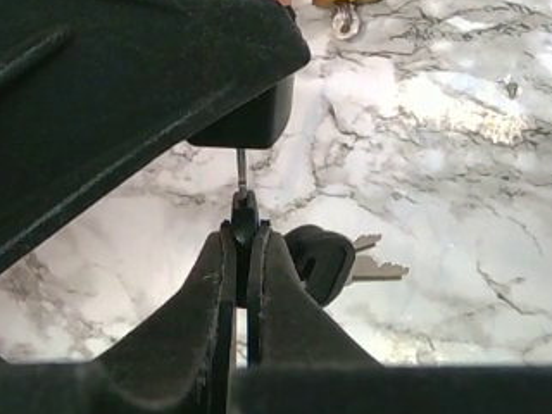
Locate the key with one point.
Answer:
(242, 180)

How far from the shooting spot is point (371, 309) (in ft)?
1.05

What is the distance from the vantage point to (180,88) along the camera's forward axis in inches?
4.15

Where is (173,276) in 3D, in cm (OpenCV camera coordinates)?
(-6.0, 4.0, 40.0)

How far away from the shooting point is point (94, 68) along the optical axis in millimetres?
101

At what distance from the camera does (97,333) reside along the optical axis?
0.44 m

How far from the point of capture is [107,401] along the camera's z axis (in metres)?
0.04

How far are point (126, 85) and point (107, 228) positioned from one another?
13.67 inches

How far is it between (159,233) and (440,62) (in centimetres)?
19.6

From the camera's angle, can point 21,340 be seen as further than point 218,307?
Yes

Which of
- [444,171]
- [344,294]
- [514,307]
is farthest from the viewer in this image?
[344,294]

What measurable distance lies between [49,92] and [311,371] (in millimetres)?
81

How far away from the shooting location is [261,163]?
366 millimetres

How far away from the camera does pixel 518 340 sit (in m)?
0.28

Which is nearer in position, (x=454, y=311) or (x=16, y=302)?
(x=454, y=311)

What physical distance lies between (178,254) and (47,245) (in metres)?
0.13

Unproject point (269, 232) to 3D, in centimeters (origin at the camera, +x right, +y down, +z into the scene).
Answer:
(-0.1, 0.5, 14.8)

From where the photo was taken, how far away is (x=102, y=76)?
0.336 feet
